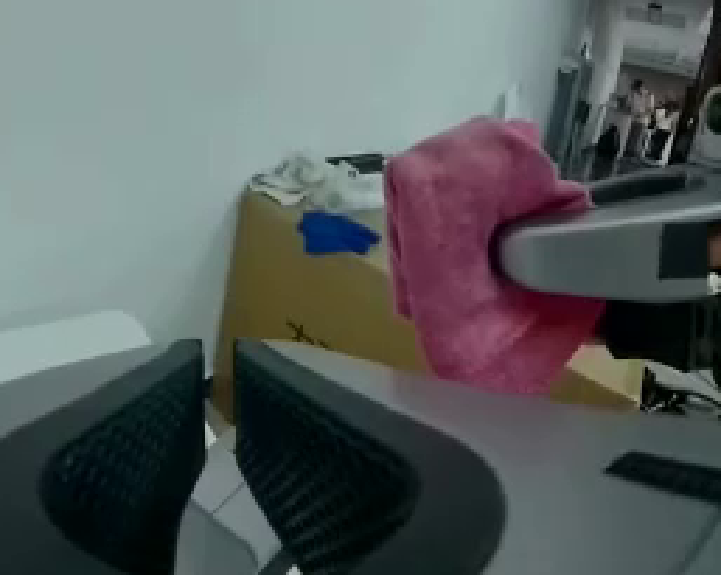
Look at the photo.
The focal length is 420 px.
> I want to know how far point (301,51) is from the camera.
About 82.7 centimetres
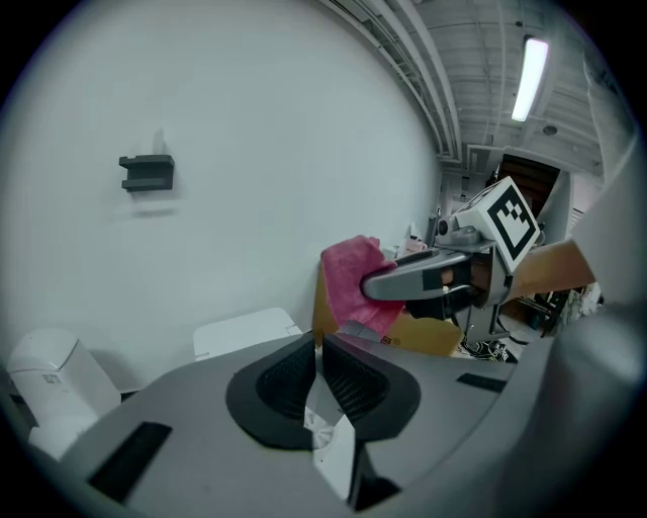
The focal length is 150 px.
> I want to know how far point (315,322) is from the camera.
About 105.8 centimetres
